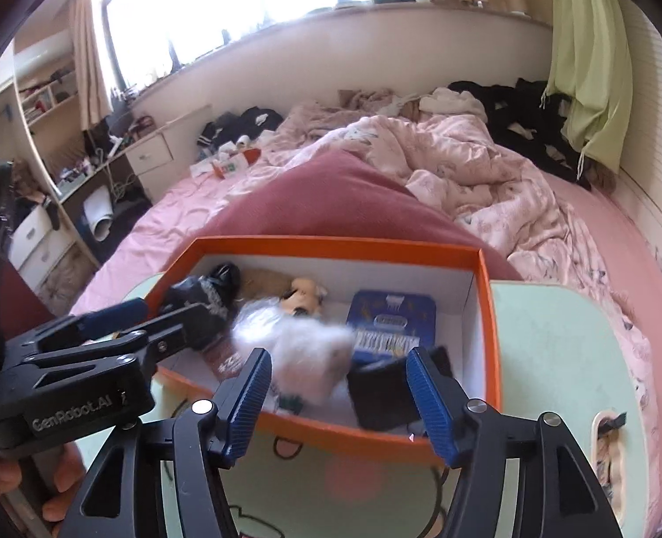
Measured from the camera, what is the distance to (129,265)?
708 mm

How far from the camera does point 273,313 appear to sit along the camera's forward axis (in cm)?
15.3

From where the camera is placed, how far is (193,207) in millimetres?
864

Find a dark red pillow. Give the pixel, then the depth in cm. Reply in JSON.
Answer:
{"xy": [338, 203], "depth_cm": 28.3}

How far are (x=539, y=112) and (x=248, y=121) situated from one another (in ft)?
4.223

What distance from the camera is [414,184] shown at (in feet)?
1.433

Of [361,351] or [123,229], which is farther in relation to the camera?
[123,229]

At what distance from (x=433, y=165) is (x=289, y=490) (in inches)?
22.91

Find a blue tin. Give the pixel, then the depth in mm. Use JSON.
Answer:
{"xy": [392, 322], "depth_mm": 182}

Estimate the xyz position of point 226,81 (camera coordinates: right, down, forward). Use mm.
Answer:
(-577, -1032, 1144)

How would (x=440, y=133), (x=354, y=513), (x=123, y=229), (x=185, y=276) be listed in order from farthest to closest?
1. (x=123, y=229)
2. (x=440, y=133)
3. (x=185, y=276)
4. (x=354, y=513)

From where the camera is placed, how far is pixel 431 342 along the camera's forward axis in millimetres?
166

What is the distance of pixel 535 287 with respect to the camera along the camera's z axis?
20.7cm

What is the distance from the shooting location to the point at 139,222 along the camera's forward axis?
927mm

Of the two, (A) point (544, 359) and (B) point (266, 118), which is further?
(B) point (266, 118)

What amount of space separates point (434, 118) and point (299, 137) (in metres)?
0.565

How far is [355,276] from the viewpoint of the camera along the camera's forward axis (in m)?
0.204

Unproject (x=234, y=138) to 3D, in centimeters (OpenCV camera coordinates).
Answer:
(-46.7, -63.0, 113.8)

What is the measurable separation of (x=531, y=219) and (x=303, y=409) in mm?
525

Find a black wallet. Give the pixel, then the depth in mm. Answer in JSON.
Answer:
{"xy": [382, 397], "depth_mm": 128}
